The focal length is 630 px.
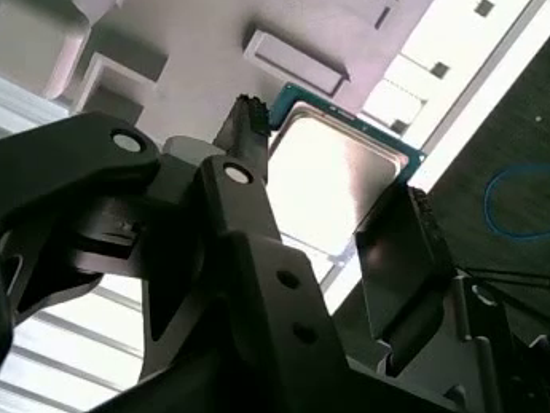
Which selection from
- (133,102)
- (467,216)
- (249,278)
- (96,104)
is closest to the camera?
(249,278)

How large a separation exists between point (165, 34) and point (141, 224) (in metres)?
0.254

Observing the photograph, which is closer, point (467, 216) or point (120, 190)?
point (120, 190)

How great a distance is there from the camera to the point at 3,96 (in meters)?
0.363

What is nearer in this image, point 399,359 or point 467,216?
point 399,359

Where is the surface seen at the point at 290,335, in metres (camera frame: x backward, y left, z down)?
(-0.078, -0.002, 0.016)

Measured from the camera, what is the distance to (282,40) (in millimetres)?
338

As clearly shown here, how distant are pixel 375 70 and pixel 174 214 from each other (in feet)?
0.867

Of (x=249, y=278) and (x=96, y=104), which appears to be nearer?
(x=249, y=278)

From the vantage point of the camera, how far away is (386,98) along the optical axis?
14.37 inches

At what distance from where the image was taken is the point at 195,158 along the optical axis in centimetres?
12.2

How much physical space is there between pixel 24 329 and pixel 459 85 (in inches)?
13.24

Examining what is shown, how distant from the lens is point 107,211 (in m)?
0.103

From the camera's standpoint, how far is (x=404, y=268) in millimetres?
136

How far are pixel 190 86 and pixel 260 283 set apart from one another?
0.928 ft

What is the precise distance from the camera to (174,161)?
4.62 inches

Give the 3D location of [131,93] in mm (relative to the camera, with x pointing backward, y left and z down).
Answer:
(-354, 80, -63)

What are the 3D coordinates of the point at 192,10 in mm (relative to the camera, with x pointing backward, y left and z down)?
(-332, 43, -103)

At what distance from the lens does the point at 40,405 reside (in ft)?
1.602

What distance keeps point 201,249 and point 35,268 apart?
1.05 inches

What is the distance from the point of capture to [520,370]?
0.320 ft

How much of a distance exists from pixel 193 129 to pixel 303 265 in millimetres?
283

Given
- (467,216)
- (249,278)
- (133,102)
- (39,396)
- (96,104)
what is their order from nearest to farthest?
(249,278) → (96,104) → (133,102) → (39,396) → (467,216)
